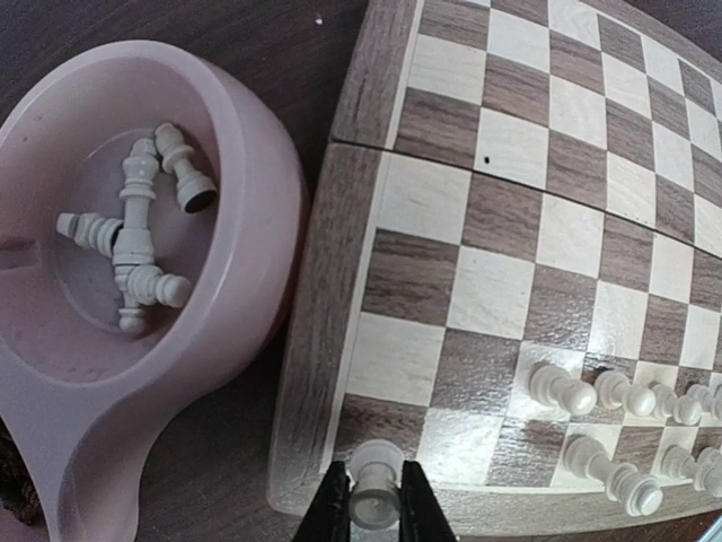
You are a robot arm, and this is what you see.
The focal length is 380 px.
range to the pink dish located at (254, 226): 4.4 in.
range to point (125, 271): 5.0 in.
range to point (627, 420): 5.3 in.
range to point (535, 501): 5.2 in.
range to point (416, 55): 5.4 in.
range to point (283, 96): 6.3 in.
